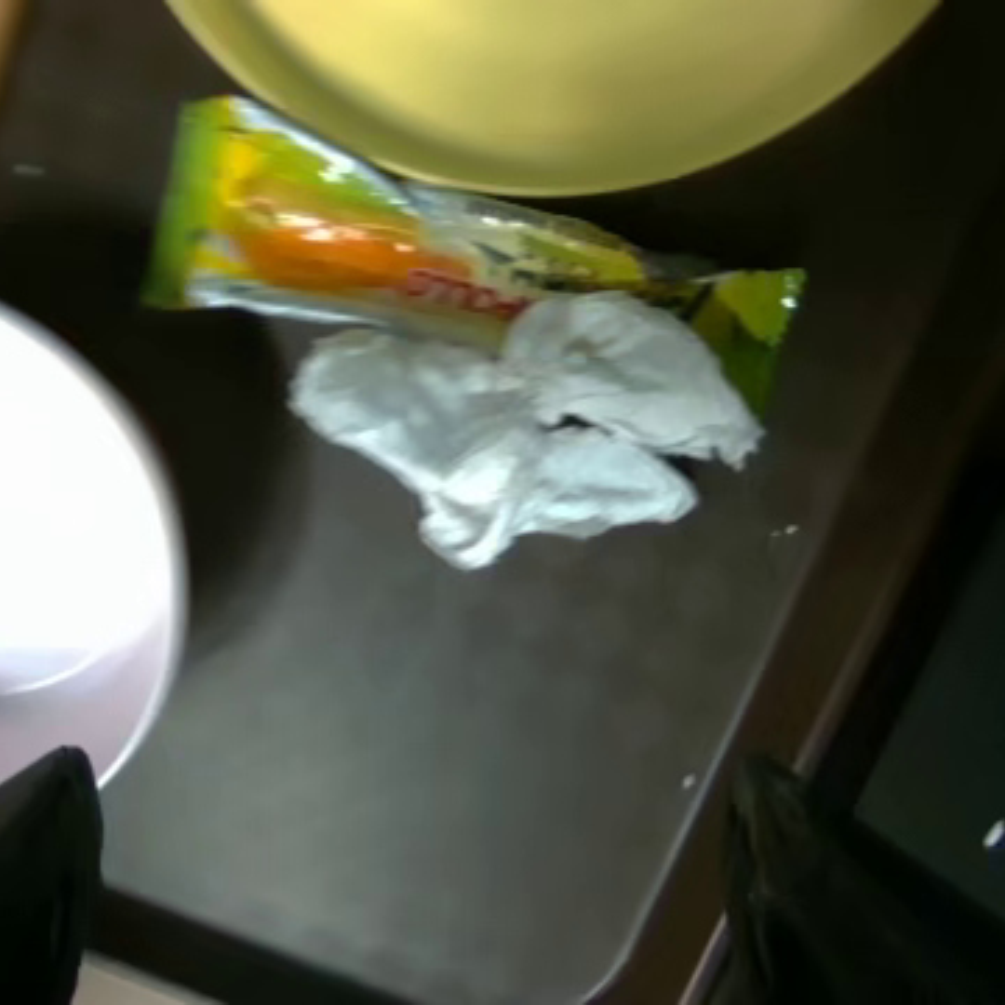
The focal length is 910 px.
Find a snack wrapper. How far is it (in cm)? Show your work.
Pixel: (311, 238)
Endpoints: (168, 197), (795, 307)
Size in pixels = sqrt((795 - 168)**2 + (307 - 197)**2) = 637 px
Physical size ~ 13.7 cm
Depth = focal length * physical size / size in pixels = 910 * 13.7 / 637 = 19.6 cm
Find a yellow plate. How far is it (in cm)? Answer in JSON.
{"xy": [498, 96], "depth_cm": 18.9}
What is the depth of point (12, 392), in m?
0.205
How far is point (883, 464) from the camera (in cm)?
20.0
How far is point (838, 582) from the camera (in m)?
0.203
